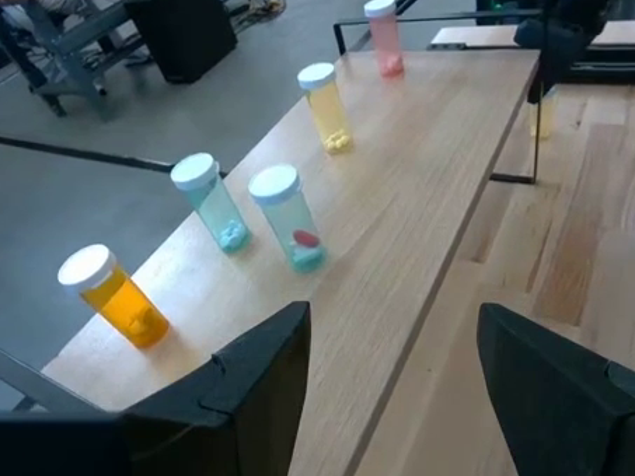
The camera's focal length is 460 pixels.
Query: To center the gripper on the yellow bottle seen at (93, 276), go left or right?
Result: Left
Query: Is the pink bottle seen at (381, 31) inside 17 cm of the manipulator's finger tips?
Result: No
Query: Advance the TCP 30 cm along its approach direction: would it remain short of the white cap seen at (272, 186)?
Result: No
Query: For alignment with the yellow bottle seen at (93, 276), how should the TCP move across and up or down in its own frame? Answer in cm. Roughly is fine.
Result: 14 cm left; 3 cm down
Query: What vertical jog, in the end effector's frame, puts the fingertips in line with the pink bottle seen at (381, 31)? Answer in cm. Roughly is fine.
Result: 10 cm up
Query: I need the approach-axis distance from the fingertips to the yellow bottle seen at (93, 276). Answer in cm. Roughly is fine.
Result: About 10 cm
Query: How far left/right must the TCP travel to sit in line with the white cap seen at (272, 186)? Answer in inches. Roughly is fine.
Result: 2 in left
